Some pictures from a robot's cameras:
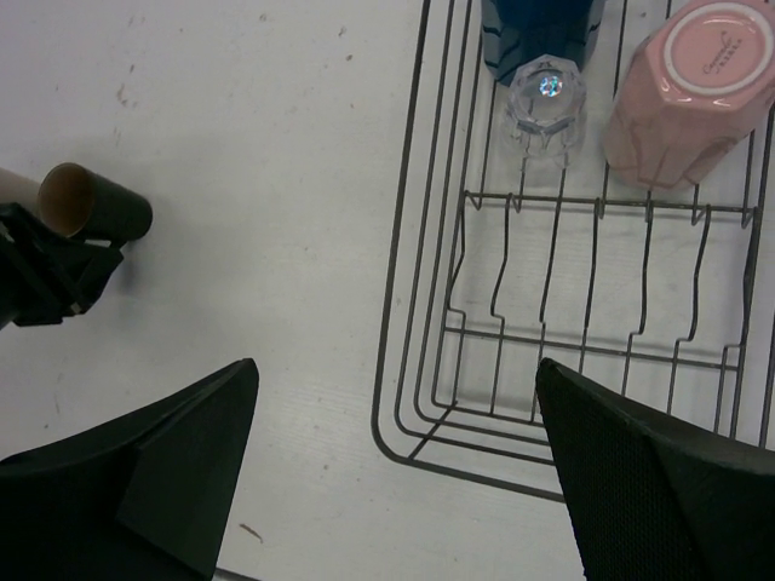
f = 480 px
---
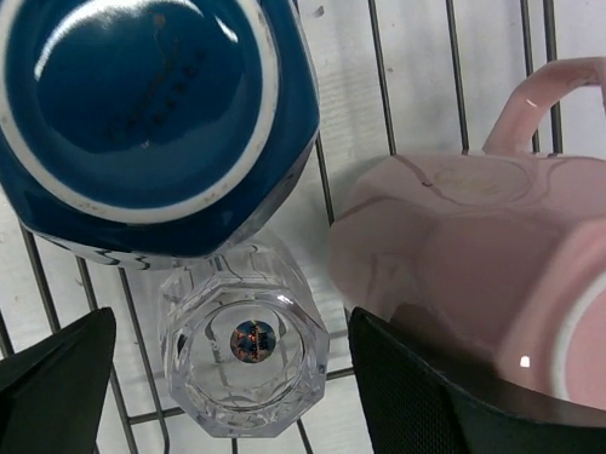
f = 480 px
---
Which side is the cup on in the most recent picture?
Left.
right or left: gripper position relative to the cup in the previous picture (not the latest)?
Right.
